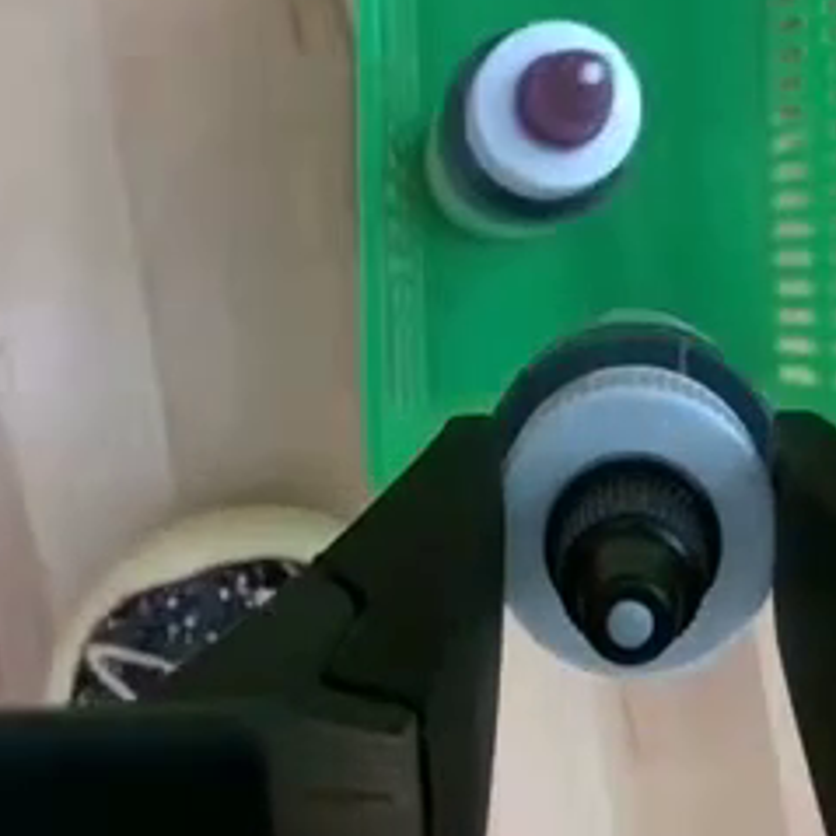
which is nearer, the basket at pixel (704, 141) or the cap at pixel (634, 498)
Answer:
The cap is closer.
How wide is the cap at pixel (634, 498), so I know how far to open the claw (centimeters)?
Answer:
Somewhere near 1.5 cm.
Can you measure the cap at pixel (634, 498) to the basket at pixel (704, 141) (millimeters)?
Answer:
Approximately 196 mm.
